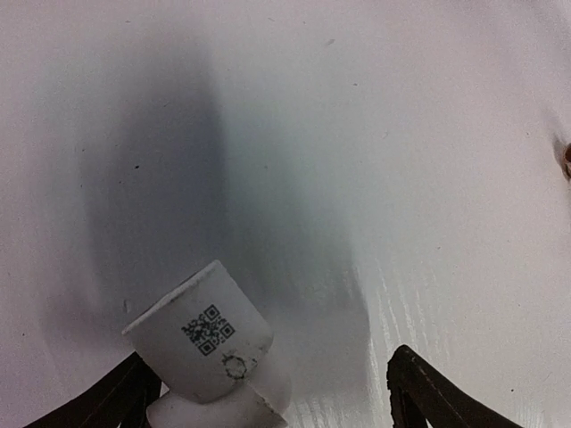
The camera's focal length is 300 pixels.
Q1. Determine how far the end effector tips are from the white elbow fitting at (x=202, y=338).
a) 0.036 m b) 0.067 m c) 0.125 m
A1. a

